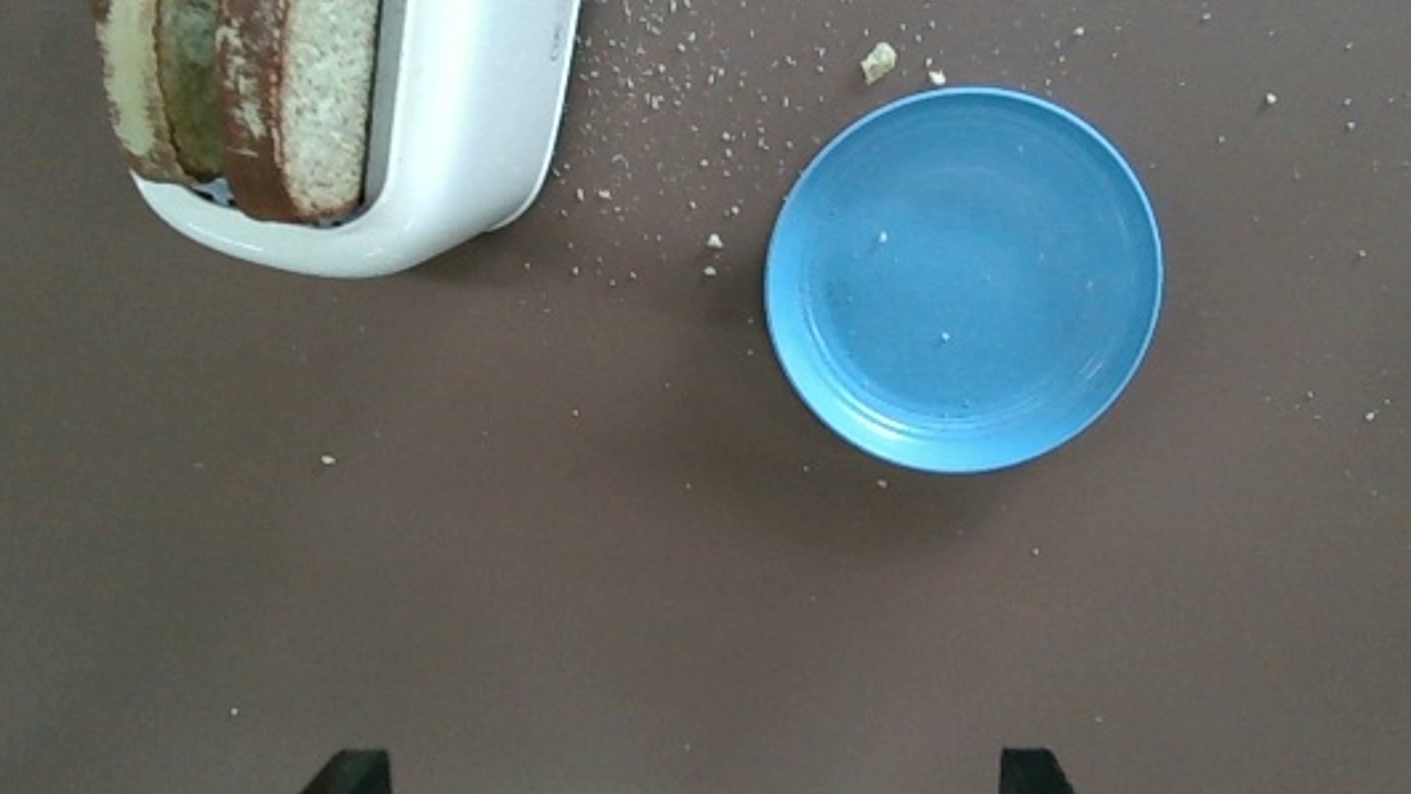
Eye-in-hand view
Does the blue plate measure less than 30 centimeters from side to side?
yep
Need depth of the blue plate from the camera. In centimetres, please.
53.0 centimeters
